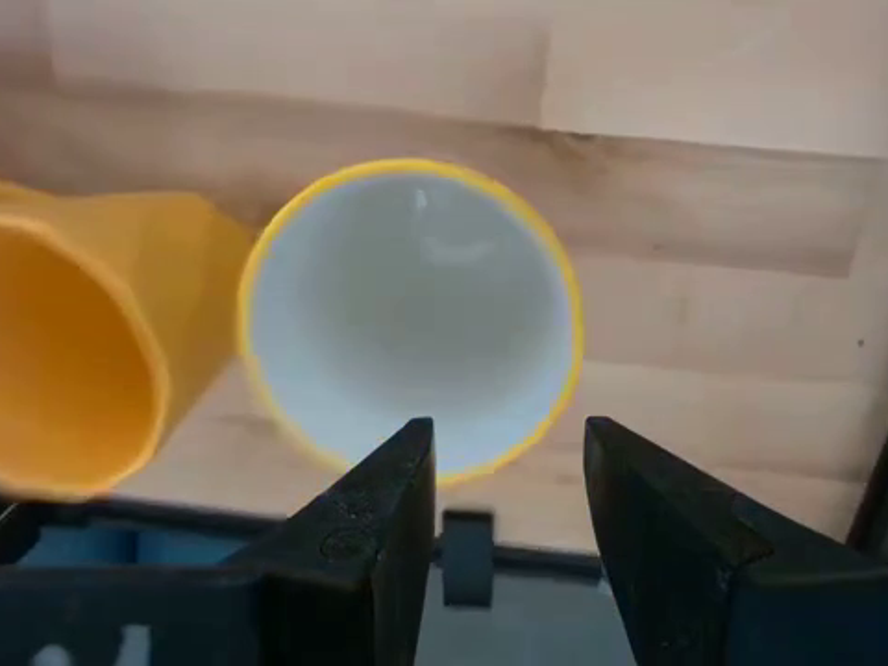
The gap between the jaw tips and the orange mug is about 0.166 meters.
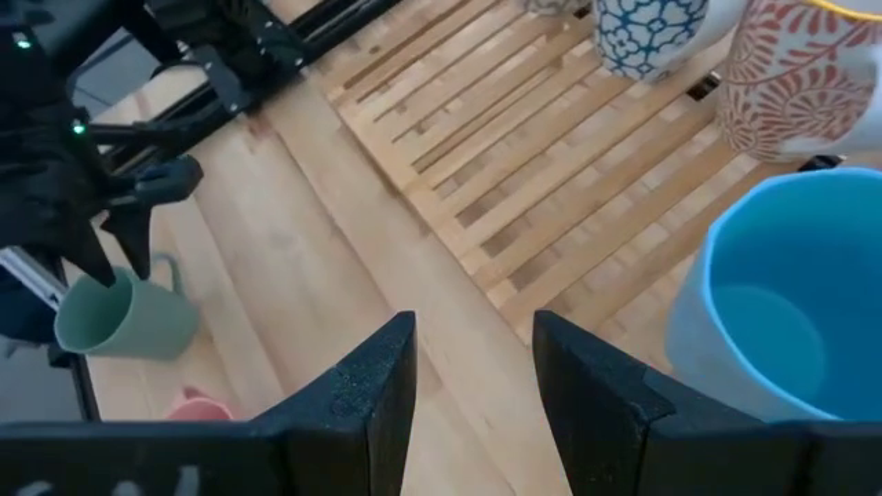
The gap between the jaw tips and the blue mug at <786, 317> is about 0.192 meters.
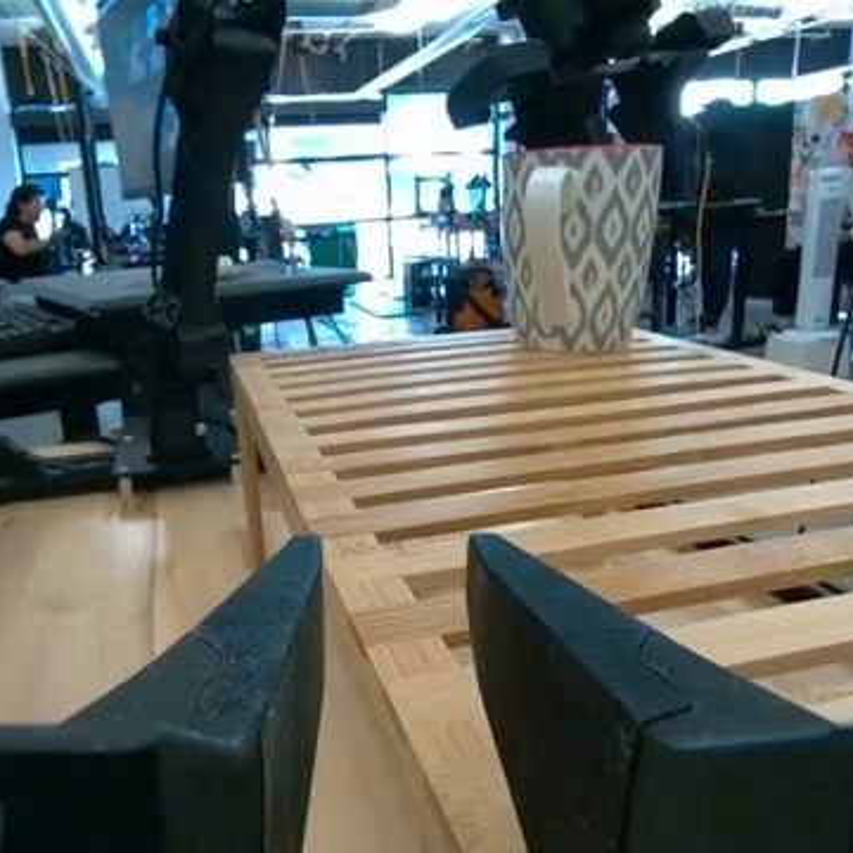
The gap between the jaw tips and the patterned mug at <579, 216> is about 0.350 meters.
